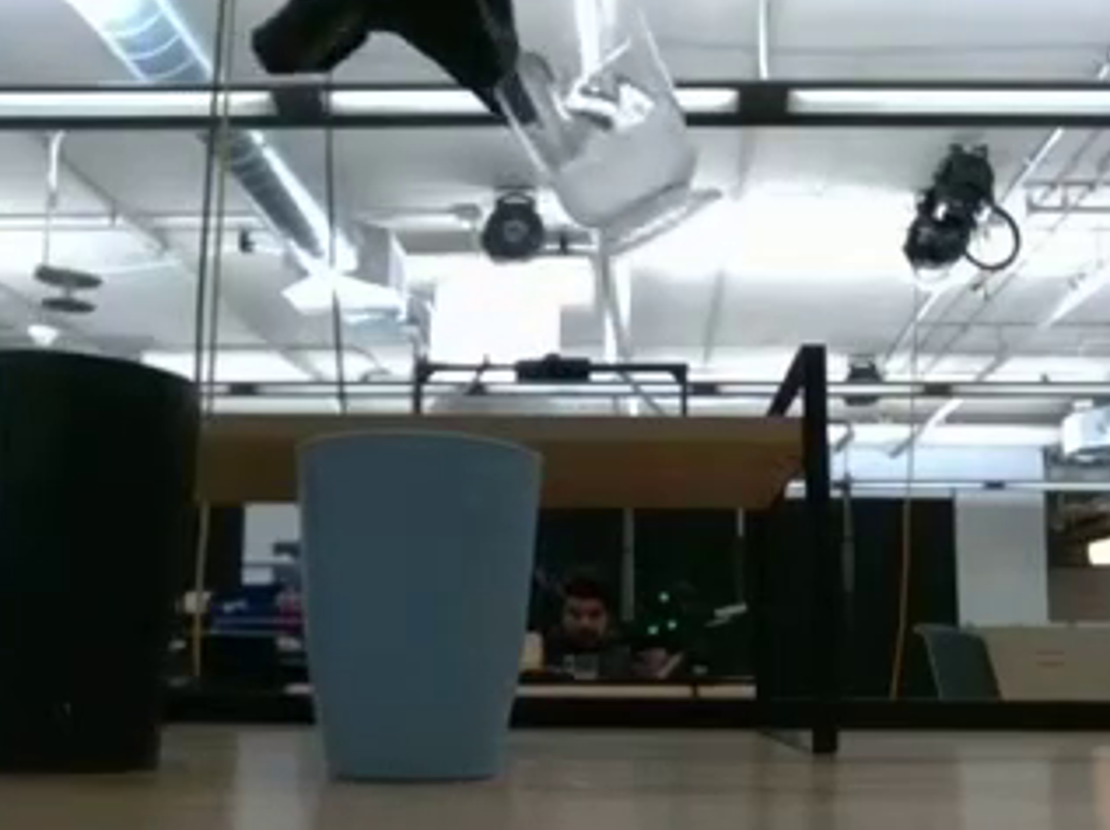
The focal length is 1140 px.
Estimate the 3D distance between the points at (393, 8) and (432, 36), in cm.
1.9
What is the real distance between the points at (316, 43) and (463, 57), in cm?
8.3
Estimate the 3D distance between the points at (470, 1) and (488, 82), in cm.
3.5
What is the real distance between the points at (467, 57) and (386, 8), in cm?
3.9
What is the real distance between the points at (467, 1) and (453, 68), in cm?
3.0
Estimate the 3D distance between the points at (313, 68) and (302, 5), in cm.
4.4
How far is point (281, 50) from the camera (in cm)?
51.4
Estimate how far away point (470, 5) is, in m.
0.483
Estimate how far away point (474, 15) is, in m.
0.486
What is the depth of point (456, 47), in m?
0.502
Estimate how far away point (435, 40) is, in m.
0.496
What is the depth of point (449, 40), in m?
0.500
